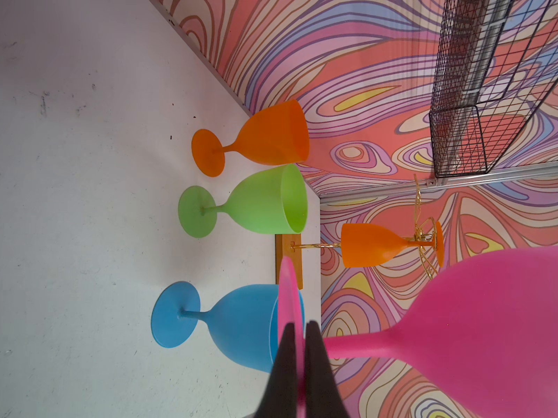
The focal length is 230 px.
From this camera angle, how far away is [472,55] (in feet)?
1.217

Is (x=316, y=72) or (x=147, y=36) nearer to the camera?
(x=147, y=36)

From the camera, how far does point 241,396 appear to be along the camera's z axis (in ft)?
1.373

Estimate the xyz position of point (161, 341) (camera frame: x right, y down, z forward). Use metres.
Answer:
(-0.142, 0.152, 0.299)

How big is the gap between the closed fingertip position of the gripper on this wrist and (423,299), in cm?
6.5

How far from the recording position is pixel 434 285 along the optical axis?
110 mm

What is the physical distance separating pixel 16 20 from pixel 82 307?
244 mm

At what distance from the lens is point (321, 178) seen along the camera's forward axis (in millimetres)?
876

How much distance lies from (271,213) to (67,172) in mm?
199

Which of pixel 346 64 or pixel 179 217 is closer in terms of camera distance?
pixel 179 217

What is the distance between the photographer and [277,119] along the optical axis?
0.308 m

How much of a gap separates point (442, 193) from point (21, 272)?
1011 mm

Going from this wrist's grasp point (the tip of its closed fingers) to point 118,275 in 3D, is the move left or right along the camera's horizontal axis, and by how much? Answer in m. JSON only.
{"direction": "left", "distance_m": 0.178}

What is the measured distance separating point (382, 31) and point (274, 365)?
1.642 feet

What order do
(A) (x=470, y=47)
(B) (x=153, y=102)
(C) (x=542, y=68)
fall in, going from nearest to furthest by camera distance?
(B) (x=153, y=102), (A) (x=470, y=47), (C) (x=542, y=68)

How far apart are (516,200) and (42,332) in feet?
3.572

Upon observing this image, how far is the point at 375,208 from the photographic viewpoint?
2.977 ft

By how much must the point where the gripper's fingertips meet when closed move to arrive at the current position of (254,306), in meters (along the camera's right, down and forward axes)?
(-0.029, 0.040, 0.139)

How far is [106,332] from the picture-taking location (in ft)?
0.826

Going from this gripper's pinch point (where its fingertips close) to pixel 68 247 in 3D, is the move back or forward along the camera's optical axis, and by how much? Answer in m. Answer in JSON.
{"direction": "forward", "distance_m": 0.138}

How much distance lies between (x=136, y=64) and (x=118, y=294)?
0.261m

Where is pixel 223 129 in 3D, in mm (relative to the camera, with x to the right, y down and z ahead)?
(-103, -142, 450)

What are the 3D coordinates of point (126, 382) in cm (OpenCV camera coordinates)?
(-16.1, 17.3, 26.3)

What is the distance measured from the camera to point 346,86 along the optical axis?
0.500m

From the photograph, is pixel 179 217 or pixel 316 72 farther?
pixel 316 72

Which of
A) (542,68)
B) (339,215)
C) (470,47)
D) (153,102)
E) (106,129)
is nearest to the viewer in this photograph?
(106,129)

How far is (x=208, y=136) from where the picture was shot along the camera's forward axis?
407 mm
